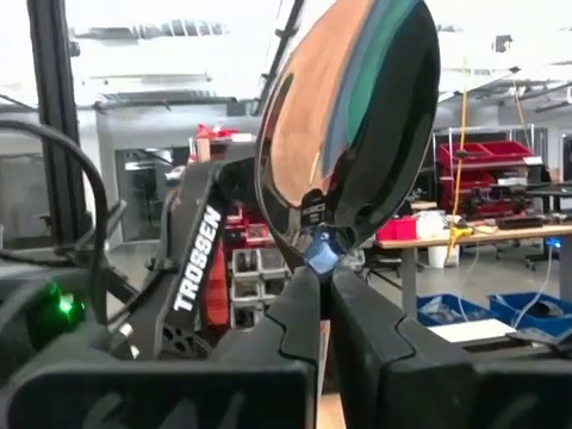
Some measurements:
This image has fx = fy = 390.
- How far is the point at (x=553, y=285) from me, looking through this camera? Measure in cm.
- 313.5 cm
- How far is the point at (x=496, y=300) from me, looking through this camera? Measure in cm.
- 276.0 cm
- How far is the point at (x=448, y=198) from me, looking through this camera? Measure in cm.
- 408.5 cm
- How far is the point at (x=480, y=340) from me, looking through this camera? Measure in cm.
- 66.5 cm
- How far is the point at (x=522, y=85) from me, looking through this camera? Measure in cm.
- 470.5 cm
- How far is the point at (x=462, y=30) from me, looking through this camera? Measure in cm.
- 405.3 cm
